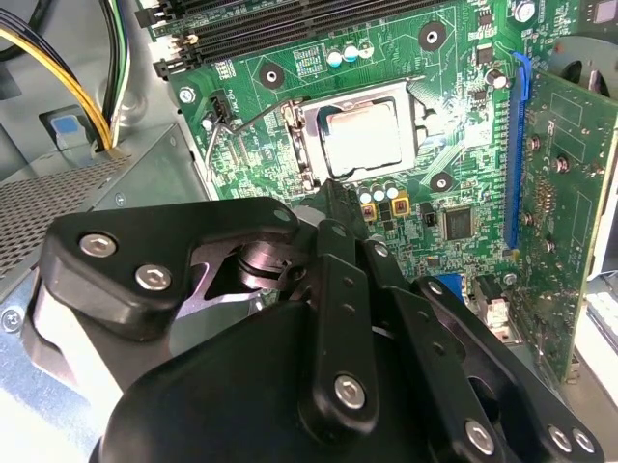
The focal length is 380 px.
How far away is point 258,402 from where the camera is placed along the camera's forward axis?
0.206 ft

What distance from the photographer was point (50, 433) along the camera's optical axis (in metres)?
0.10

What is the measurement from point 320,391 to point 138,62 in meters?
0.19

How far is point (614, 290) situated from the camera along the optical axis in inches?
9.14

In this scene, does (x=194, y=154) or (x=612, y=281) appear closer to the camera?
(x=194, y=154)

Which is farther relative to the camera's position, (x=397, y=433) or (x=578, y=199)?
(x=578, y=199)

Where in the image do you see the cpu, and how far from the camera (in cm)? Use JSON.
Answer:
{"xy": [366, 135], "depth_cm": 19.2}

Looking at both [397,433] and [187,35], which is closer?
[397,433]

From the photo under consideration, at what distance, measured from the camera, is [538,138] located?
16.7cm

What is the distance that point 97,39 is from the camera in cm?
18.6

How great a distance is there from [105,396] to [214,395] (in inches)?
0.82

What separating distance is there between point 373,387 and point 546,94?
148mm

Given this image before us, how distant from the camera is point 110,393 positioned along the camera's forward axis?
64 millimetres

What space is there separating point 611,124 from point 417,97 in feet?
0.28

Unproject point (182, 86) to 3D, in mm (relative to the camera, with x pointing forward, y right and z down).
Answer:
(187, -62, -71)

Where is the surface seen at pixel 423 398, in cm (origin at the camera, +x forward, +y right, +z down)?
(7.3, 2.2, 3.3)

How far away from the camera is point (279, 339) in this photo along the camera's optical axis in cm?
7.7

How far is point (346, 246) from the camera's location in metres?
0.12
